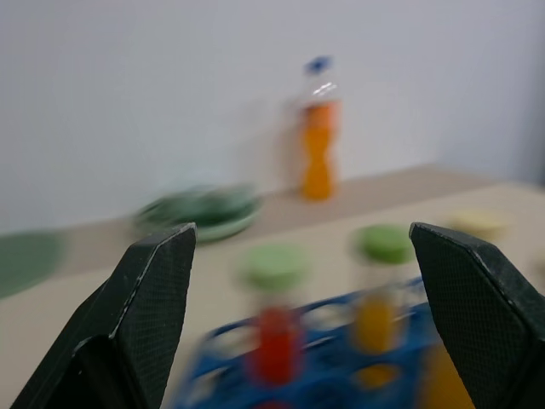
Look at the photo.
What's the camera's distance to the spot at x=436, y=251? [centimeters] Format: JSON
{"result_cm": 8.7}

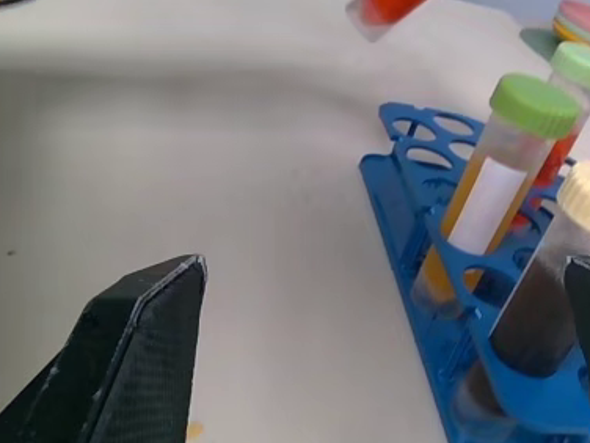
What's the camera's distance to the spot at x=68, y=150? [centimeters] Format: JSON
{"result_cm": 34.6}

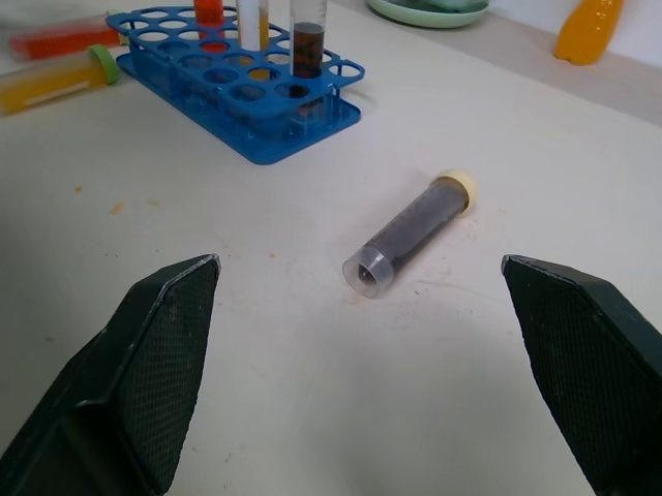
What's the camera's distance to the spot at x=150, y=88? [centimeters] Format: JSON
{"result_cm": 39.1}

